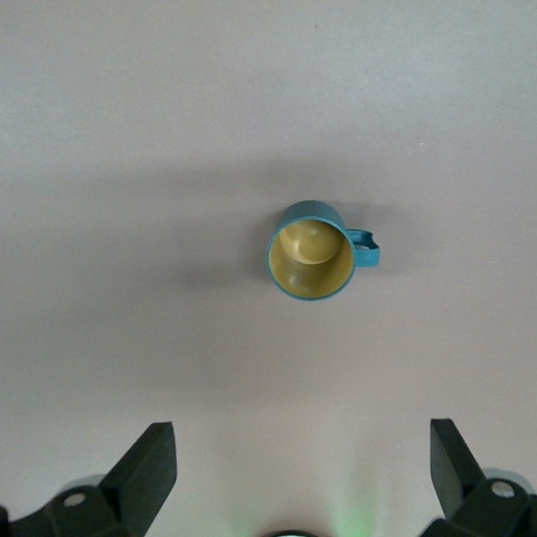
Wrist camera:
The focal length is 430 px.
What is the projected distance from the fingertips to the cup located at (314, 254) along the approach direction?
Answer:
13.0 inches
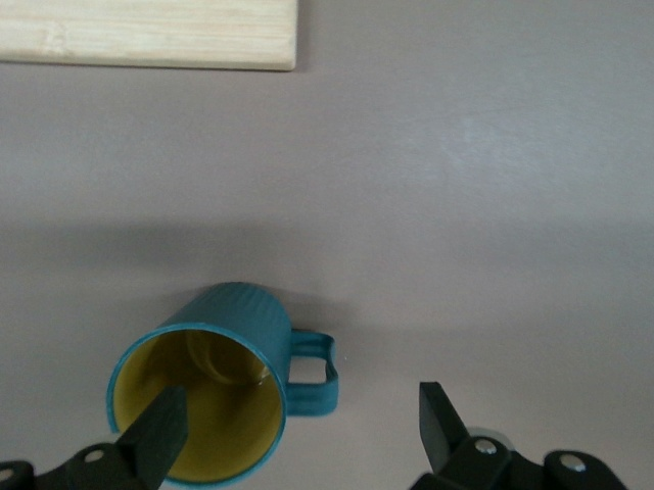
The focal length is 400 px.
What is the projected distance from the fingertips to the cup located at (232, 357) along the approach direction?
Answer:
4.0 inches
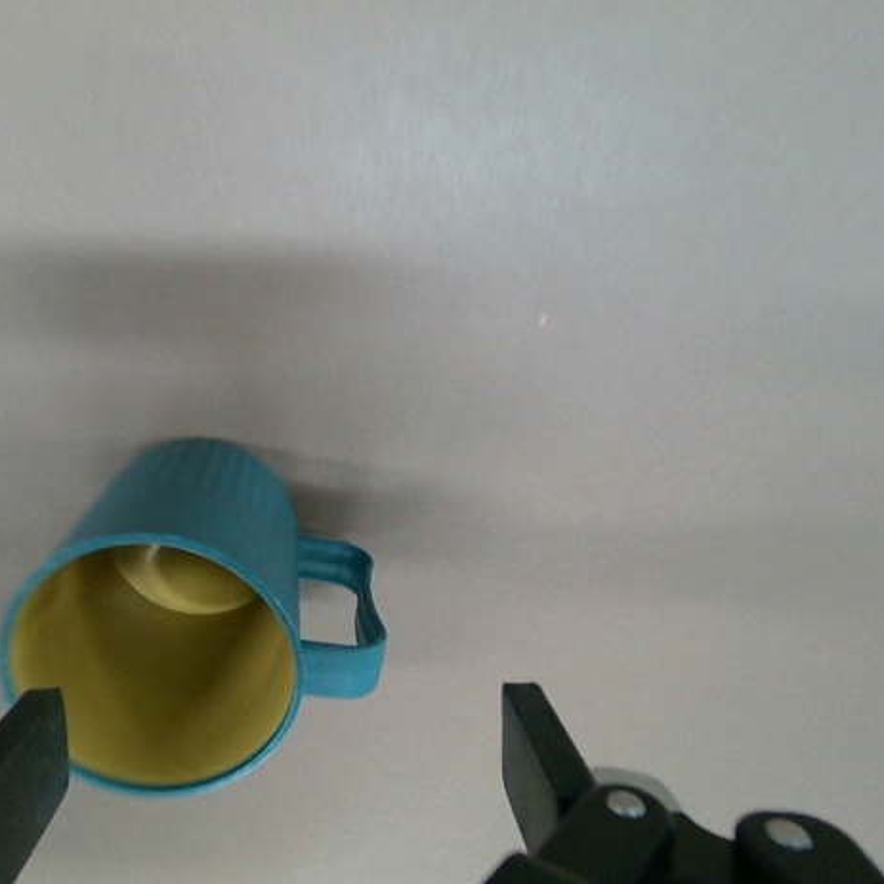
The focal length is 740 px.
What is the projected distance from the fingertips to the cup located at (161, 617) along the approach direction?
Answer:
4.6 inches
